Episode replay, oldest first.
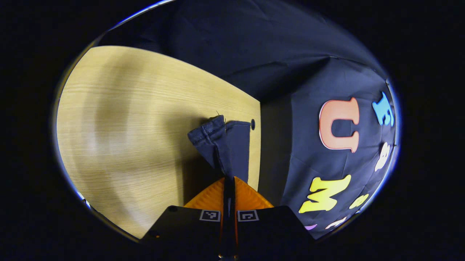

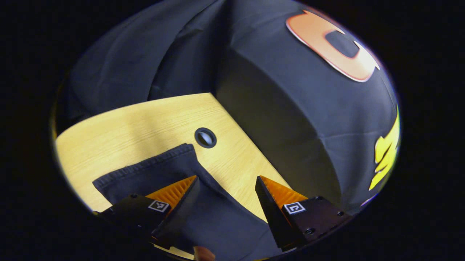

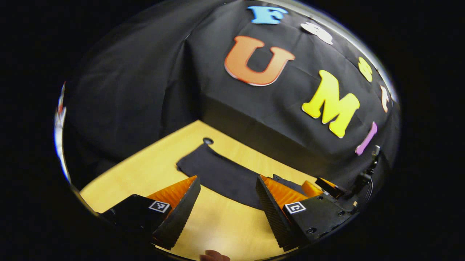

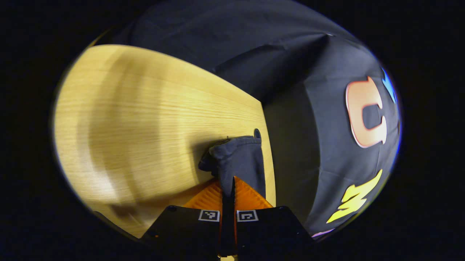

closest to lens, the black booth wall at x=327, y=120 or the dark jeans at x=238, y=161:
the dark jeans
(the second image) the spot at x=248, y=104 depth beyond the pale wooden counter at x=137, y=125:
131 millimeters
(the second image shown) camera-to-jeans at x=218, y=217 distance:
143 millimeters
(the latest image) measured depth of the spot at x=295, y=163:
353 millimeters
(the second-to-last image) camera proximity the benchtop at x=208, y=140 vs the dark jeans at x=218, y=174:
the dark jeans
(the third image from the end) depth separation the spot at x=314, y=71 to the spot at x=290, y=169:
135 millimeters
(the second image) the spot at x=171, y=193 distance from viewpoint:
91 millimeters
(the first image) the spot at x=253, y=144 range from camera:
535 millimeters
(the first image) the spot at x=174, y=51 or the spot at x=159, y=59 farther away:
the spot at x=174, y=51
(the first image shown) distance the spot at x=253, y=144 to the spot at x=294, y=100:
317 millimeters
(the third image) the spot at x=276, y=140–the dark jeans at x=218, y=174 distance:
362 millimeters
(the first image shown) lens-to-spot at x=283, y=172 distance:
545 millimeters
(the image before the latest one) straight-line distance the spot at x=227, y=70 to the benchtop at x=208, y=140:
403 millimeters
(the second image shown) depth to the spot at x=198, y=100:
323 millimeters
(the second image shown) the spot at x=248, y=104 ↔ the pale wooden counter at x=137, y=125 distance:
262 millimeters
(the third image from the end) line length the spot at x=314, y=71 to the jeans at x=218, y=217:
380 millimeters
